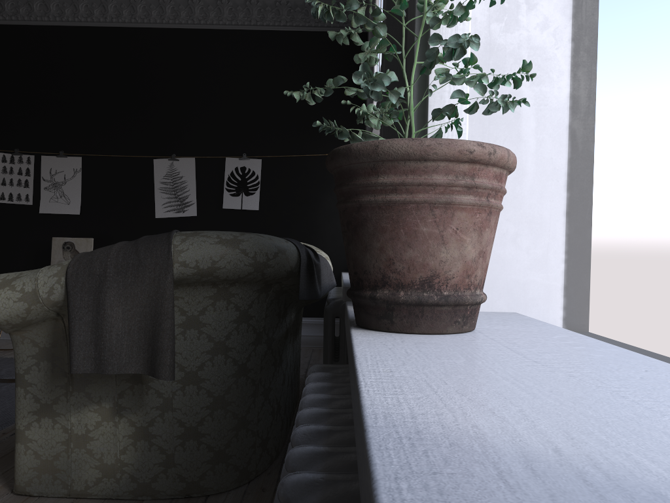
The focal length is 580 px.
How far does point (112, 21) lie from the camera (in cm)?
645

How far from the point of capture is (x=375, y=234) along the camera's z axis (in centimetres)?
105

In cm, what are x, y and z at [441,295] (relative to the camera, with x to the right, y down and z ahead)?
(19, 6, 104)

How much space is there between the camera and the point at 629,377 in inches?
28.0

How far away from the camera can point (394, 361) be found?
783 mm

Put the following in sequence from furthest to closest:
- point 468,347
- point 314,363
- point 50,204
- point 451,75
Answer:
point 50,204 → point 314,363 → point 451,75 → point 468,347

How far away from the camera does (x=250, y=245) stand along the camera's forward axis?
2.33m

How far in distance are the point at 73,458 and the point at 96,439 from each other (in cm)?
12

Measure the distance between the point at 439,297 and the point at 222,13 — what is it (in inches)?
245

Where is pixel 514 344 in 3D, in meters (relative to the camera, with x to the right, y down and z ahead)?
(0.30, 0.13, 0.96)

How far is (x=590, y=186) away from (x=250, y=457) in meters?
1.89

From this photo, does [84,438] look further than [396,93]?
Yes

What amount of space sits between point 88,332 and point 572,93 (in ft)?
5.96

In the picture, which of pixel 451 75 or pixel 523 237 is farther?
pixel 523 237

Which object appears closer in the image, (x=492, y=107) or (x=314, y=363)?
(x=492, y=107)

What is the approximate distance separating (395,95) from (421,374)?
0.58 meters

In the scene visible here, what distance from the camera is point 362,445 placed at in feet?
1.57

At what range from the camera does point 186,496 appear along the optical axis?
2.46m

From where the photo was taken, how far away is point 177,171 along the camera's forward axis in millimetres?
6497

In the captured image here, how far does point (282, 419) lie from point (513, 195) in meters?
1.98

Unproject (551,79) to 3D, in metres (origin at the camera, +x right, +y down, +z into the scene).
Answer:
(0.57, -0.48, 1.51)

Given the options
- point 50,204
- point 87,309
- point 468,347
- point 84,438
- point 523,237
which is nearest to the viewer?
point 468,347

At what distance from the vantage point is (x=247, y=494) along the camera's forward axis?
2520 millimetres
